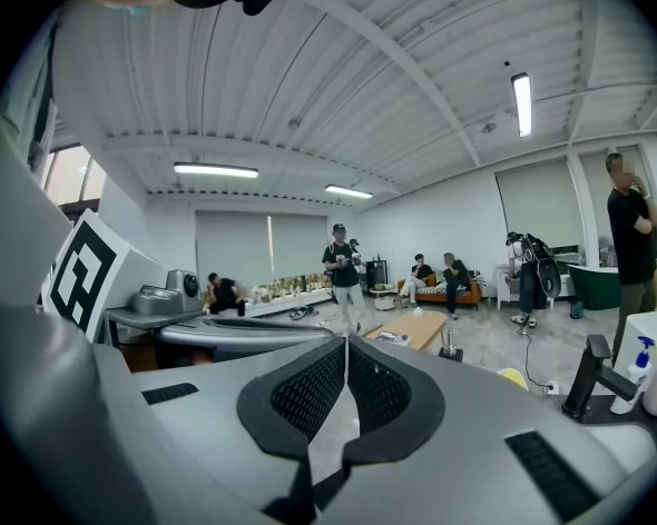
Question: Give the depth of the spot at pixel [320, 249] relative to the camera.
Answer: 4678 mm.

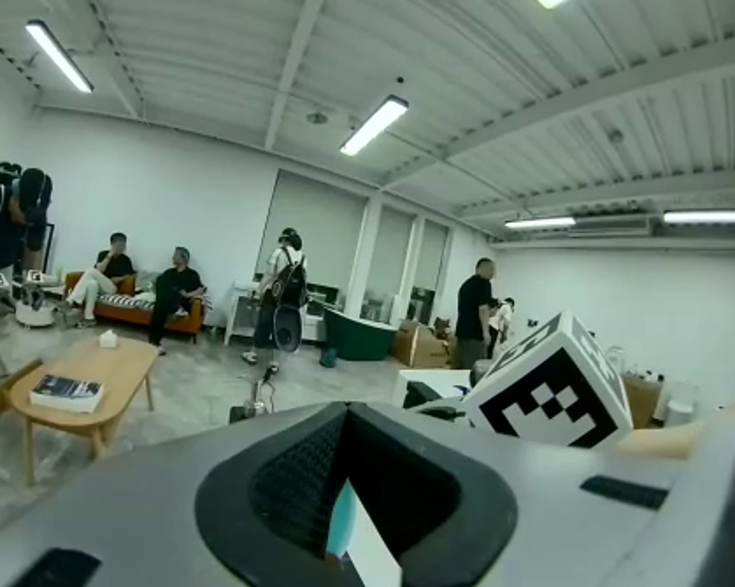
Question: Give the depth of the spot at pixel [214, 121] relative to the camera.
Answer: 2685 mm.

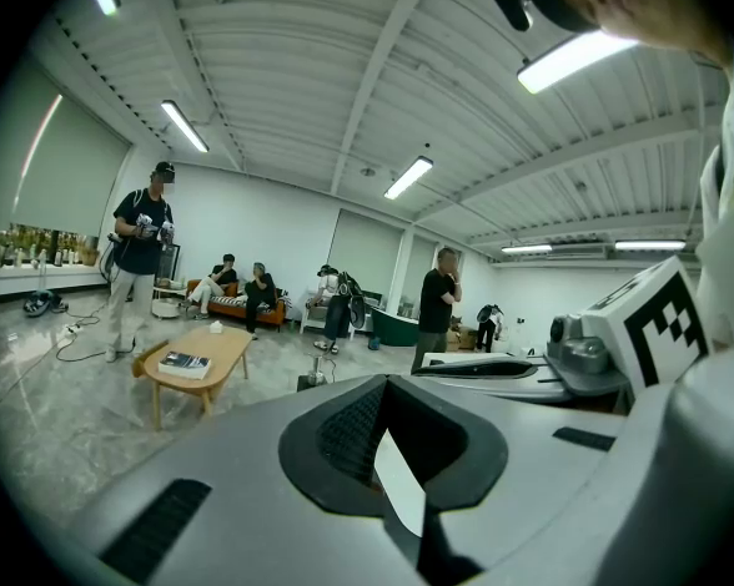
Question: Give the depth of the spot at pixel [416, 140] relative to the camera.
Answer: 1732 mm.

